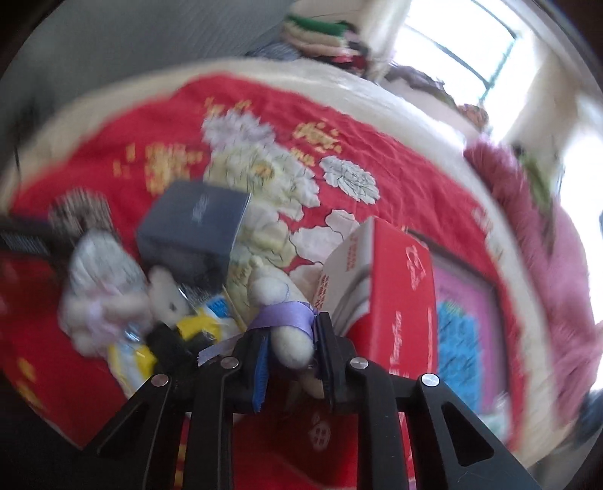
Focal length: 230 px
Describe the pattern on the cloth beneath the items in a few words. Large pale flowers with gold motifs
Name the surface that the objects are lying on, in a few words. A red cloth on a bed
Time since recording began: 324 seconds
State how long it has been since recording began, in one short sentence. It has been 324 seconds since recording began.
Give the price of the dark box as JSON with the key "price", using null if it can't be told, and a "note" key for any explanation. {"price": null, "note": "The photo doesn't show what the dark box cost."}
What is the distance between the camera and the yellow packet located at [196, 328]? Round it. 5 inches
